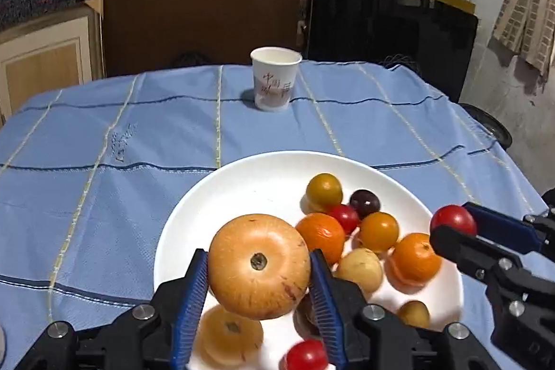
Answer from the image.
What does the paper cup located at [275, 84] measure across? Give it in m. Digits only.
0.060
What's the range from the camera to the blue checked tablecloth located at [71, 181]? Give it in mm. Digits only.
300
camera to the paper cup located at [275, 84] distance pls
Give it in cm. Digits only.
39.5
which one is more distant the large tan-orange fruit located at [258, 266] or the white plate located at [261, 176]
white plate
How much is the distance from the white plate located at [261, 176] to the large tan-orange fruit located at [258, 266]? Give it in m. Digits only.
0.194
